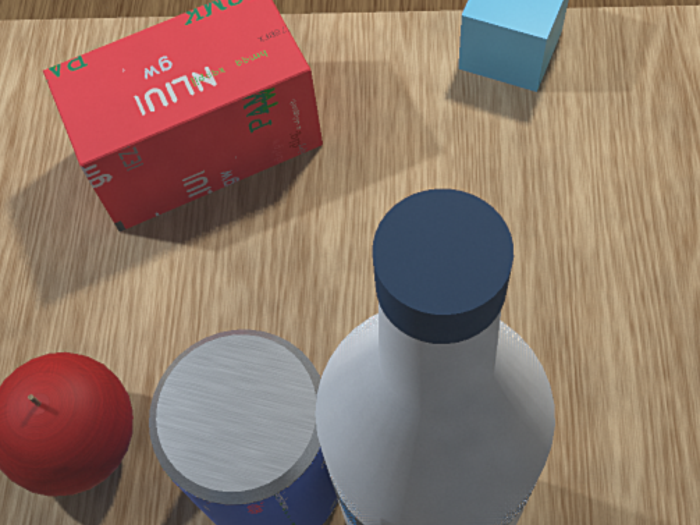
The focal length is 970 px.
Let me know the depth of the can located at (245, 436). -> Around 389 mm.
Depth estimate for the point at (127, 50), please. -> Estimated at 523 mm.
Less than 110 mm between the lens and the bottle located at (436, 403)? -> no
